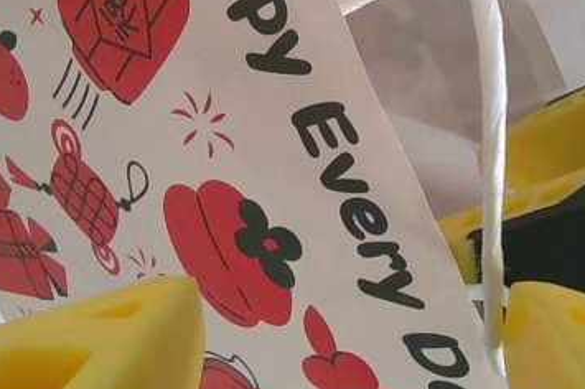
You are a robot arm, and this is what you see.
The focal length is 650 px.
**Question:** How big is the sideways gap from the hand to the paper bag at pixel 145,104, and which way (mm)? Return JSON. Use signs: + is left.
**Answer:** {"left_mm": 68}

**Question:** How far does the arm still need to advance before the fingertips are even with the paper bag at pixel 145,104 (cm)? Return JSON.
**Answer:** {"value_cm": 11}

